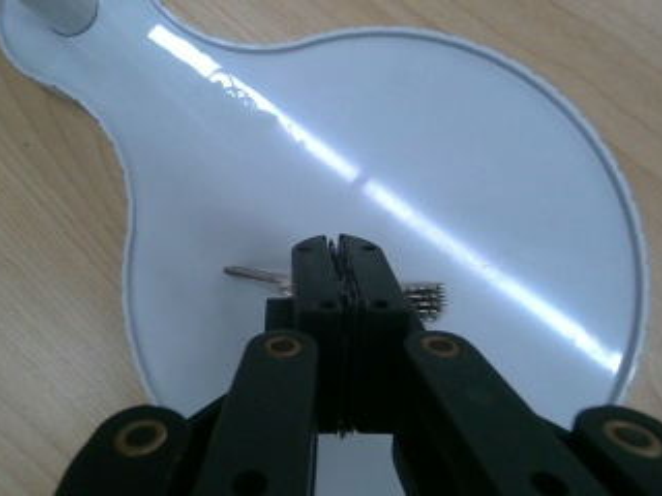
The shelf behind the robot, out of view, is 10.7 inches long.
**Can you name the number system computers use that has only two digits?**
Binary

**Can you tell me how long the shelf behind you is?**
10.7 inches

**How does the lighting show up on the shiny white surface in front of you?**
As a bright diagonal streak of glare

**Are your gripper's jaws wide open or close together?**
The jaws are close together.

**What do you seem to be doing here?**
I seem to be picking up or putting down a small metal object on a white surface.

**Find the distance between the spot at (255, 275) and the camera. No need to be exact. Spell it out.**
one hundred fifty-one millimetres

